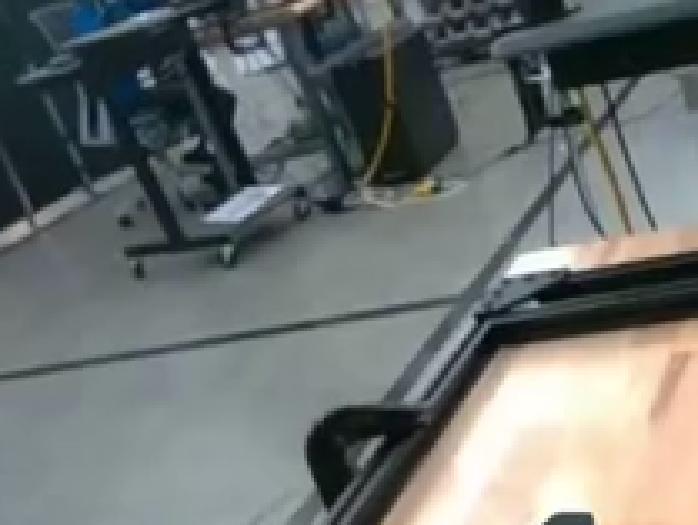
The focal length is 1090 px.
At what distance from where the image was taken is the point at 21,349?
4155mm

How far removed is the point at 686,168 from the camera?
3.226 m

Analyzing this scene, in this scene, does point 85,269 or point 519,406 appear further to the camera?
point 85,269

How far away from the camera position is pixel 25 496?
291.8 centimetres

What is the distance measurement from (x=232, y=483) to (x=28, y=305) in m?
2.414

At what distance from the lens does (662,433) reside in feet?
1.905

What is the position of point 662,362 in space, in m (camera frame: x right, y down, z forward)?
(0.195, 0.062, 0.658)

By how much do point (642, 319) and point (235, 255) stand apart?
12.098ft

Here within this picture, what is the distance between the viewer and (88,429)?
3.184m

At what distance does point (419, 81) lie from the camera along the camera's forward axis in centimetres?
424.9

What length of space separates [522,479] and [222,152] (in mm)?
3933

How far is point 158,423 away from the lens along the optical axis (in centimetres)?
304.7

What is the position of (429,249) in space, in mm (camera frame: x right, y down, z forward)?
(269, -42, 3597)

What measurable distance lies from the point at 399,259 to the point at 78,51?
140.5 cm

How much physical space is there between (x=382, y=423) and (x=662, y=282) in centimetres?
23.0

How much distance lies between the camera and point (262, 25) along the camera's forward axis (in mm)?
4251

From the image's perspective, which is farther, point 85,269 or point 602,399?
point 85,269

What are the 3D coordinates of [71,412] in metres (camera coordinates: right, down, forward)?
(-0.762, 0.439, 3.348)

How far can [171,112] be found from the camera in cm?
446.6

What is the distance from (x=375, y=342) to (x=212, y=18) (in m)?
1.803
